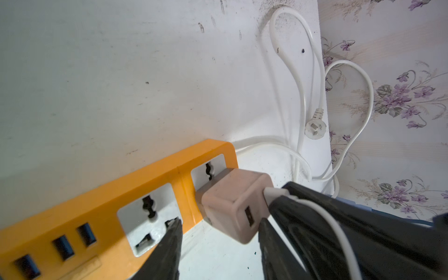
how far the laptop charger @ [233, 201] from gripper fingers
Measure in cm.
1.6 cm.
